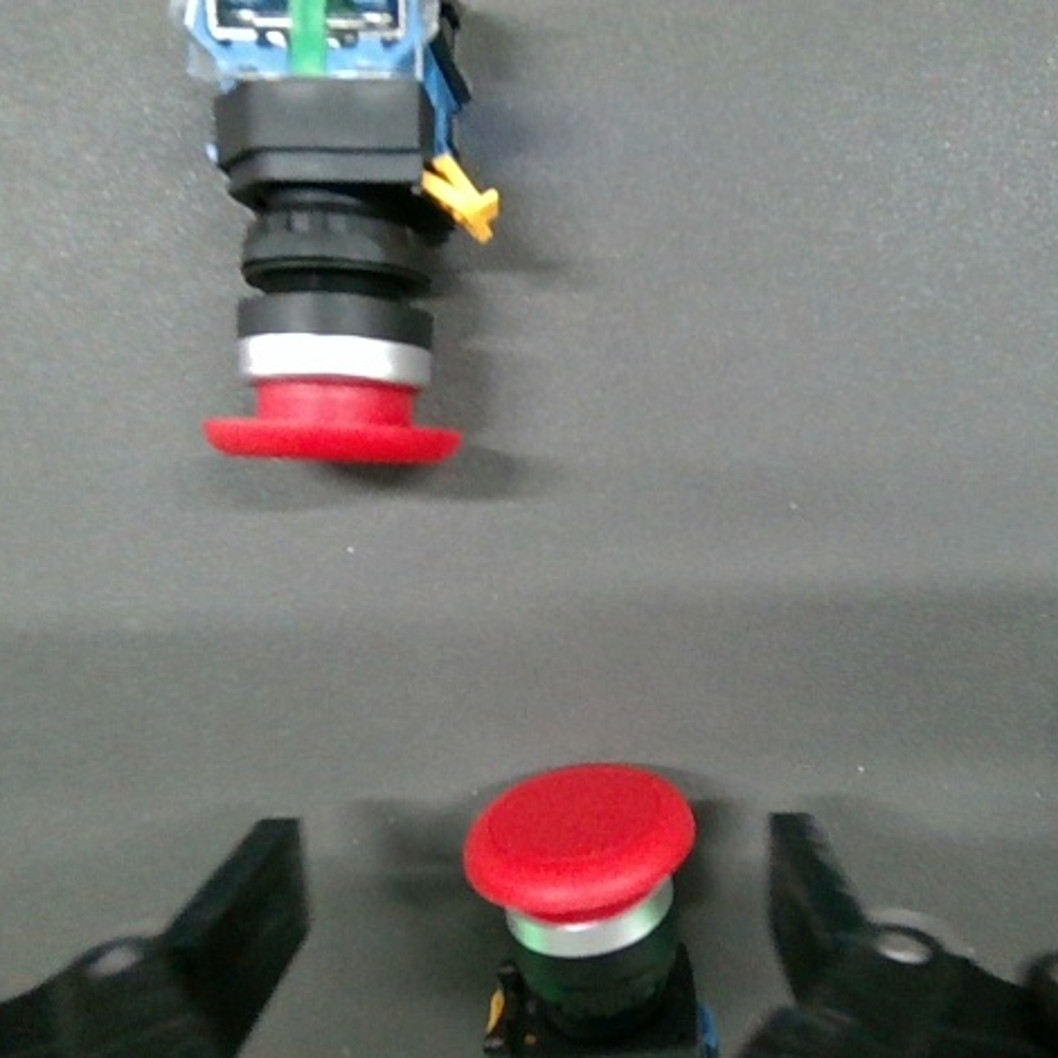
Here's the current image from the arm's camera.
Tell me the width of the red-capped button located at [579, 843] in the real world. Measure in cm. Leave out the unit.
3.8
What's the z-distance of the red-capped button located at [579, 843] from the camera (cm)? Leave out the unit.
14.3
